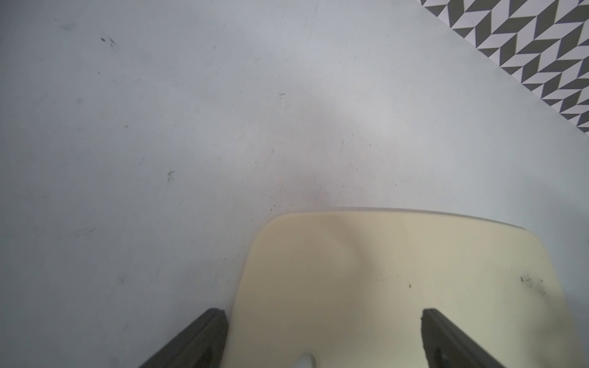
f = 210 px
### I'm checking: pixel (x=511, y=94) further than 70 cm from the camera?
No.

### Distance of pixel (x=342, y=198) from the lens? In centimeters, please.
14.7 cm.

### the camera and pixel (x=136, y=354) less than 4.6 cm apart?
No.

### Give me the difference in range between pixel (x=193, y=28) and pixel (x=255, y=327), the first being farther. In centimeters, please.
3.2 cm.

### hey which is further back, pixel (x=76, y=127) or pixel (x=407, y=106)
Pixel (x=407, y=106).

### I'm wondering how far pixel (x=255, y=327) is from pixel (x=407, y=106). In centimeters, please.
21.8 cm.

